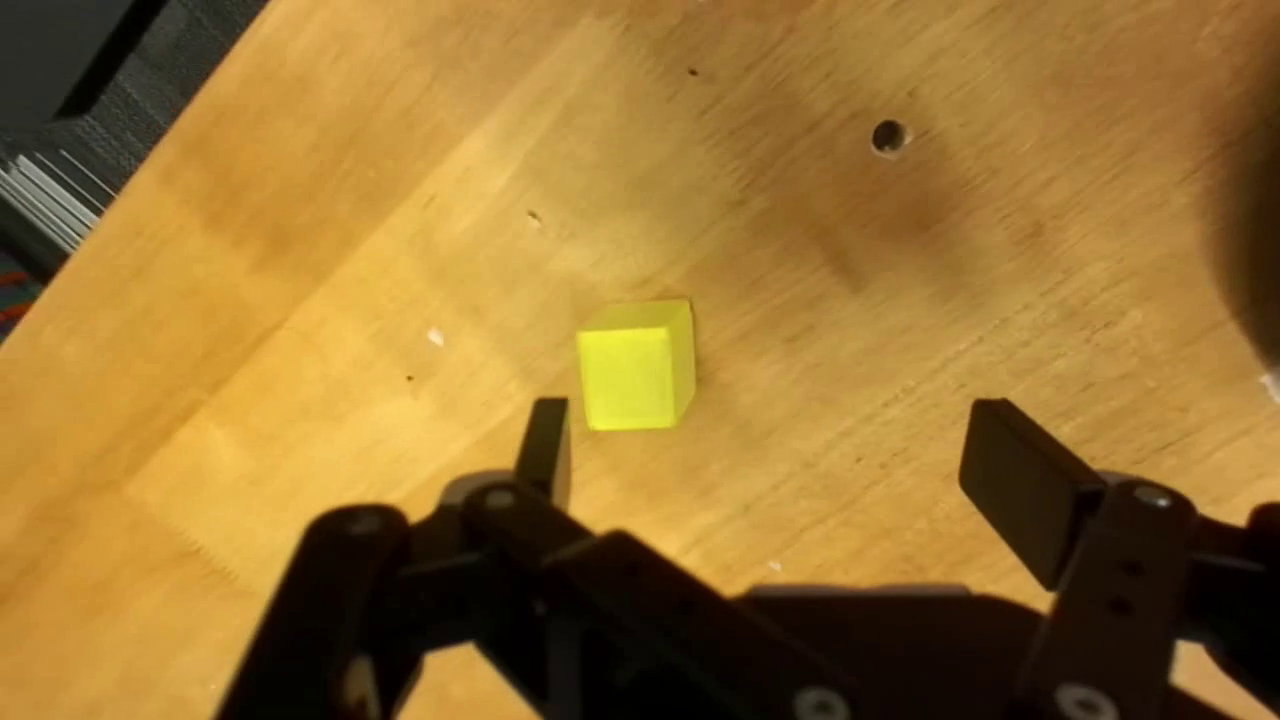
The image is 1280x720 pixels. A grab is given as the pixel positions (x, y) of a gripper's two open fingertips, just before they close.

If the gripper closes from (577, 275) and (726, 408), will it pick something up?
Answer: Yes

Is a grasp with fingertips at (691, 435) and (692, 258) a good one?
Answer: Yes

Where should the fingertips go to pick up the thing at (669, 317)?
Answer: [[560, 354], [727, 351]]

